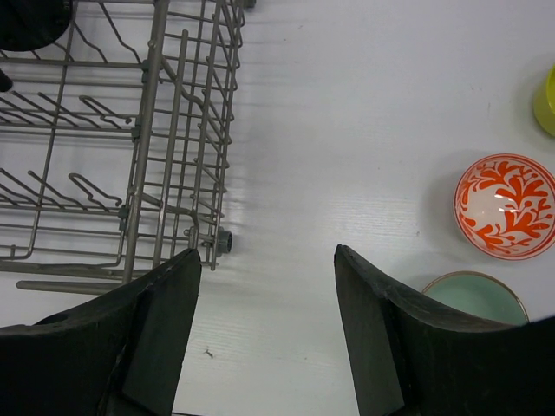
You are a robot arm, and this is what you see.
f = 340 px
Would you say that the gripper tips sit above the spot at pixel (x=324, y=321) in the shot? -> Yes.
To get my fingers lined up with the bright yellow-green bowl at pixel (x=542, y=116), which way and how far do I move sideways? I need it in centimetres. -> 32.1 centimetres to the right.
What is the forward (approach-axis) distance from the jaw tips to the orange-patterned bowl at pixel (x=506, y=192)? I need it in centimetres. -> 19.0 centimetres.
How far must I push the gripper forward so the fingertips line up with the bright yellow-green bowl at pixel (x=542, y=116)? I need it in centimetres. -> 26.4 centimetres.
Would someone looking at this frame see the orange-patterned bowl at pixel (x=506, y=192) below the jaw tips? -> No.
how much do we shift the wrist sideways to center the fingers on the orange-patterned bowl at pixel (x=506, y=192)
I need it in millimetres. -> 273 millimetres to the right.
